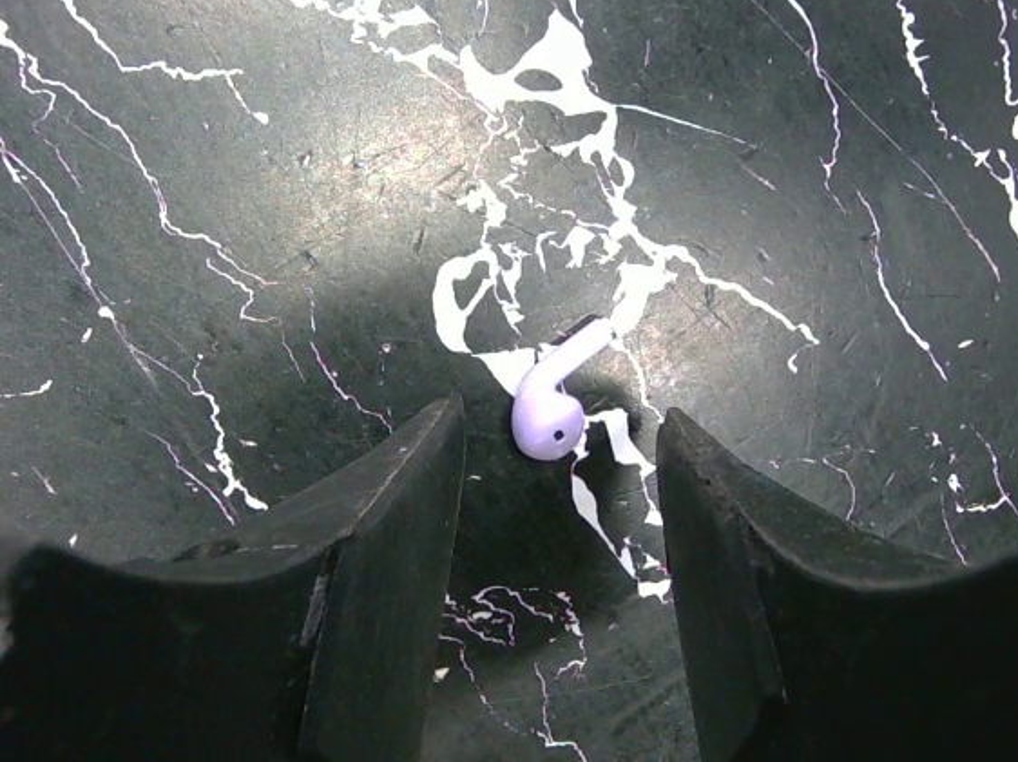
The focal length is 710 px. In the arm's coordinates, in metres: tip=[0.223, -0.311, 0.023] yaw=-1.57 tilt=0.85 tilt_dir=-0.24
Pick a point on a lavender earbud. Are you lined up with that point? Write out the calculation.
Lavender earbud: pixel (546, 417)
Spot straight below the gripper: (556, 421)
Gap right in the image ≈ -0.002 m
Gap up in the image ≈ 0.002 m
Image right, in the arm's axes = (cos(yaw), sin(yaw)) = (cos(-1.57), sin(-1.57)) = (0.001, -1.000)
Image up, in the arm's axes = (-sin(yaw), cos(yaw)) = (1.000, 0.001)
Move = gap right · image right + gap up · image up = -0.002 · (0.001, -1.000) + 0.002 · (1.000, 0.001) = (0.002, 0.002) m
Goal = tip + move = (0.223, -0.311) + (0.002, 0.002) = (0.225, -0.309) m
Length of the move = √(0.002² + 0.002²) = 0.003 m
Lined up (within 0.02 m)? 0.003 < 0.02, so yes
